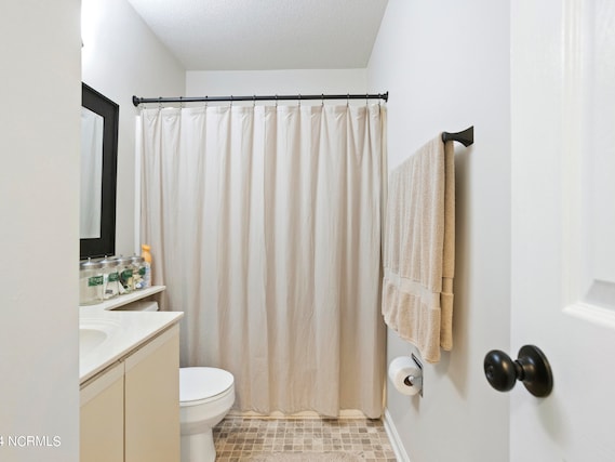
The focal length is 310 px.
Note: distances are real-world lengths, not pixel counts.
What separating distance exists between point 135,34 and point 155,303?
1.62 metres

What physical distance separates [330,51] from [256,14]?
593 mm

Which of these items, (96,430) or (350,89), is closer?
(96,430)

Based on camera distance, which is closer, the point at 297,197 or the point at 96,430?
the point at 96,430

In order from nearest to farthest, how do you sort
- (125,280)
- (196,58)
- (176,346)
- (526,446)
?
(526,446)
(176,346)
(125,280)
(196,58)

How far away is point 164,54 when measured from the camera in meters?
2.20

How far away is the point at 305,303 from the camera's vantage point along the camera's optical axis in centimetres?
192

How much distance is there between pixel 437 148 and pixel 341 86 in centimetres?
179

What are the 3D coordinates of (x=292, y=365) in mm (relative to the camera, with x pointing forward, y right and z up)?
(1925, -94, -837)

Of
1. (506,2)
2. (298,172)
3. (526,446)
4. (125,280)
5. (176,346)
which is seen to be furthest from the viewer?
(298,172)

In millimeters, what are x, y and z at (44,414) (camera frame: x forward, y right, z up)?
(465, -392, -274)

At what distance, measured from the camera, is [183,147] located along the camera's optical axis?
197 centimetres

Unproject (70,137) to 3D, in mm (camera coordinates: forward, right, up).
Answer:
(523, -398, 156)

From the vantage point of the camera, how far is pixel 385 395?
6.27 feet

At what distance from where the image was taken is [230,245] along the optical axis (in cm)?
195

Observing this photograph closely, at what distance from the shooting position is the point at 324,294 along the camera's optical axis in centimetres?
188

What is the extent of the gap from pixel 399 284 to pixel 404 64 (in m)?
1.04

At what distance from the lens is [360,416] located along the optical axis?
1946 millimetres

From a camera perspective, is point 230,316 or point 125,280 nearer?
point 125,280

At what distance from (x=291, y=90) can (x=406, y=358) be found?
2110mm

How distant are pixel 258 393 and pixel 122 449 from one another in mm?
1116

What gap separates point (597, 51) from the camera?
321 mm

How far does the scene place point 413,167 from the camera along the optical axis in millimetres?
1127
